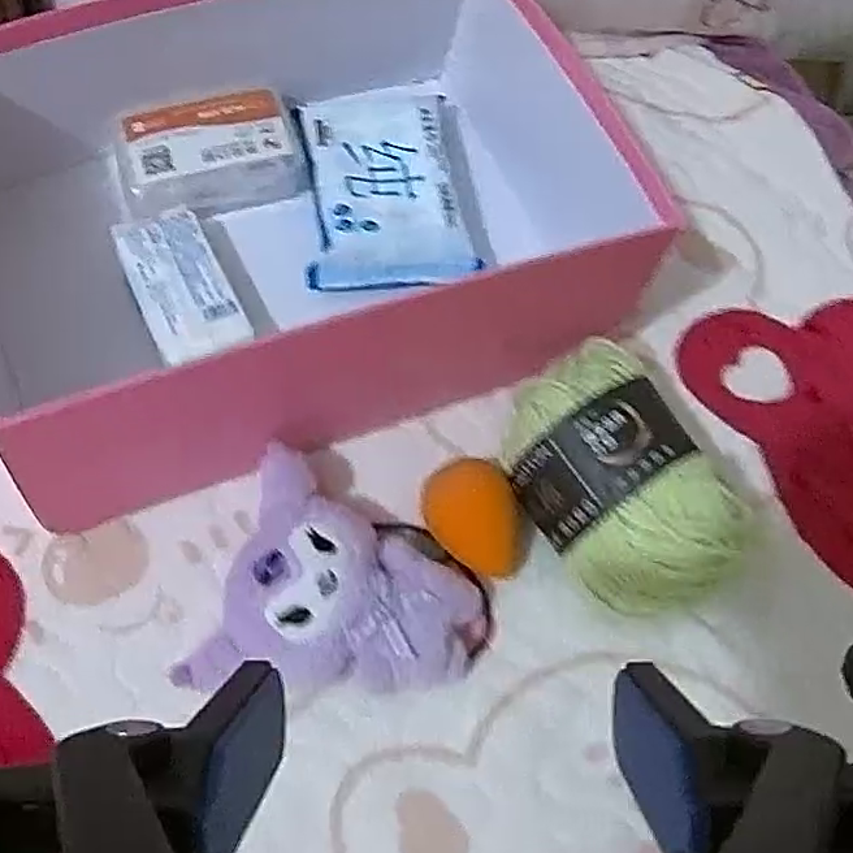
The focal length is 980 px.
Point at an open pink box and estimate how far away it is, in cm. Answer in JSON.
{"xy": [353, 397], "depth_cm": 41.0}
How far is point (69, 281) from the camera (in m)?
0.45
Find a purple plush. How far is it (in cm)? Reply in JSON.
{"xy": [333, 592], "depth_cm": 38.7}
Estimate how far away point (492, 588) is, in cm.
43.3
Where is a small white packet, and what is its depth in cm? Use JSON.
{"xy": [183, 286], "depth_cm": 43.6}
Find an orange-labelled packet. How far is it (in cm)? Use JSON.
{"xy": [209, 156], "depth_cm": 45.2}
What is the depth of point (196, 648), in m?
0.39
